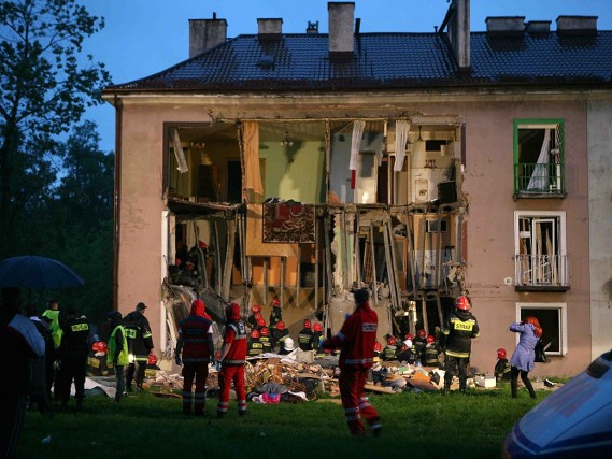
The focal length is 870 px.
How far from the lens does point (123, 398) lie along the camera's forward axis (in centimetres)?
1794

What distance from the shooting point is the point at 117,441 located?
10.8 metres

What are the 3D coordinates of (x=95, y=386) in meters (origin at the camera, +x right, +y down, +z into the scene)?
(-4.63, 3.45, 19.13)

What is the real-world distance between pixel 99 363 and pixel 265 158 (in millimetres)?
12377

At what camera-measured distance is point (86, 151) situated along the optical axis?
79.2m

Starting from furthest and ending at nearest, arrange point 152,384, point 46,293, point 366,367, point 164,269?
point 46,293 → point 164,269 → point 152,384 → point 366,367

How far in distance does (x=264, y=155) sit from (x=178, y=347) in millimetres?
17728

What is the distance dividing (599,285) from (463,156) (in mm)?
5981

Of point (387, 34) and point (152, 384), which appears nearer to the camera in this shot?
point (152, 384)

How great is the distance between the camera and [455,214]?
94.4ft

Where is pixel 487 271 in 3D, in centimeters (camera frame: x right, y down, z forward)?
(584, 135, 2817)

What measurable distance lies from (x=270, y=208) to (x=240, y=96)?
3.79m

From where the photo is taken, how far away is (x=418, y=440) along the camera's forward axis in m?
11.2

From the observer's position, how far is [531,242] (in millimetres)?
28754

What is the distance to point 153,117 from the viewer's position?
28.9 m

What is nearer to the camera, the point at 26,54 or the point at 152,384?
the point at 152,384

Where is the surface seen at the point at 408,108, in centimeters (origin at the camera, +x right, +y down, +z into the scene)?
(333, -396, 2855)

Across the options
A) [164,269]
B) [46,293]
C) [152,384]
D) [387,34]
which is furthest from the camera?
[46,293]

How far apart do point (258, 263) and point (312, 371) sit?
30.0 ft

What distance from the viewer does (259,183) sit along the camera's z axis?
96.7ft

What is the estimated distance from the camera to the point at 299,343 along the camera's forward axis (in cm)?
2650

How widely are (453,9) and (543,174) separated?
24.0 ft

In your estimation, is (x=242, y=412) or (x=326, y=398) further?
(x=326, y=398)
